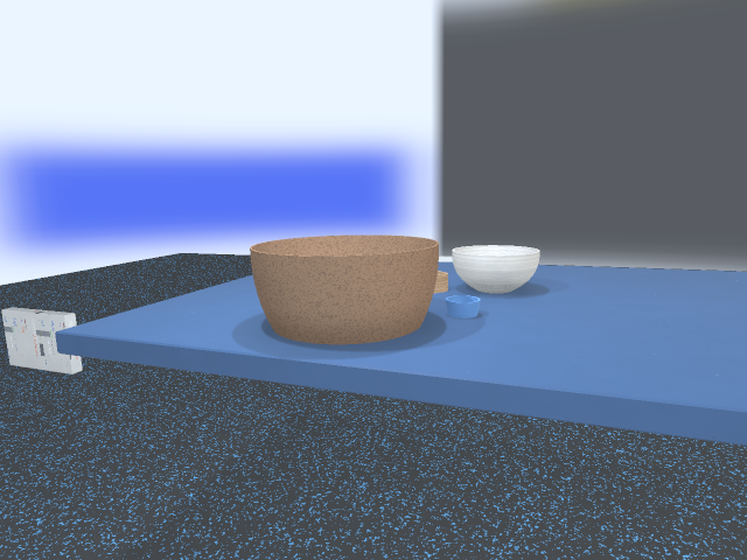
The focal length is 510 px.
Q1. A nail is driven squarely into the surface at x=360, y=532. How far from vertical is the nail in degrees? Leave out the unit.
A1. 0

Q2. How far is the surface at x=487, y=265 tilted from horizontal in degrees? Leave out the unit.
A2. 82

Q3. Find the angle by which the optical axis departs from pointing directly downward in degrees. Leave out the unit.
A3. 80

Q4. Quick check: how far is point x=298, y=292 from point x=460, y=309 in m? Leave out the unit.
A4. 0.230

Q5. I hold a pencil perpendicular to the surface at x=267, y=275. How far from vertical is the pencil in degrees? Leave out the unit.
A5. 86

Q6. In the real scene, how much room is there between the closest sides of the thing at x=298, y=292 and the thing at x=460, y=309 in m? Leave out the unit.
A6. 0.027

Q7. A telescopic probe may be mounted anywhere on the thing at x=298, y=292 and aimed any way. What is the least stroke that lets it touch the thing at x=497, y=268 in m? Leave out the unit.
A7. 0.114

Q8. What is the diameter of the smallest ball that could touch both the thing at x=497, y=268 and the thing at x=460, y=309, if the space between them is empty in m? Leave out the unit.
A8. 0.092

